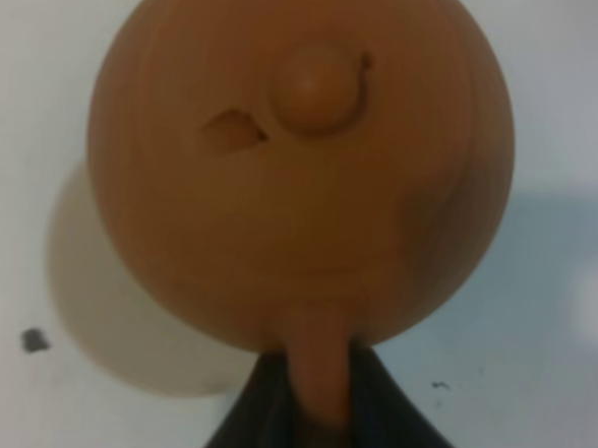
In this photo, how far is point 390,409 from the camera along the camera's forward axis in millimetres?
93

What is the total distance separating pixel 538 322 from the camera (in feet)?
0.896

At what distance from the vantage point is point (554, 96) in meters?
0.282

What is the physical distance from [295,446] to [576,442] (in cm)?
21.8

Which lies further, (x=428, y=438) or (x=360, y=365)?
(x=360, y=365)

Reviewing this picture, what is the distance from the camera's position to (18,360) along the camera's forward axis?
228 millimetres

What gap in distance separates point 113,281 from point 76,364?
33 mm

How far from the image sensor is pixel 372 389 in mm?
98

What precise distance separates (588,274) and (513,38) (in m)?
0.111

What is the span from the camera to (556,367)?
0.896ft

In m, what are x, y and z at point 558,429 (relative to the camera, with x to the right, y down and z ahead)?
(0.112, 0.088, 0.271)

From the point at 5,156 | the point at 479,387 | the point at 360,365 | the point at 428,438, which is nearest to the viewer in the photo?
the point at 428,438

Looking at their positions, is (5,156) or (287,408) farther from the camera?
(5,156)

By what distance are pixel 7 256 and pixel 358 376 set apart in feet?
0.570

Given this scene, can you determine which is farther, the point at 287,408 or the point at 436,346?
the point at 436,346

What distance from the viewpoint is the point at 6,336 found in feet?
0.749

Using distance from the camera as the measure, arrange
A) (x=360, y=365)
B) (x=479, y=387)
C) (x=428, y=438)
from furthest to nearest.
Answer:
(x=479, y=387)
(x=360, y=365)
(x=428, y=438)

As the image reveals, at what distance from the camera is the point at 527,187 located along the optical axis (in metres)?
0.277

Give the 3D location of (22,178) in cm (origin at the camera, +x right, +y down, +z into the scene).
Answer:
(-10.4, -1.7, 23.3)

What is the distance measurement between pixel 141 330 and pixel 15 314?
4.6cm

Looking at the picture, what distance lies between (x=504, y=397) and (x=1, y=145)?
22.7 cm

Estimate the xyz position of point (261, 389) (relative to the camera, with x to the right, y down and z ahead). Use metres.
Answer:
(-0.006, 0.026, 0.099)

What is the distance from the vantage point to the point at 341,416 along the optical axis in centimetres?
10.1
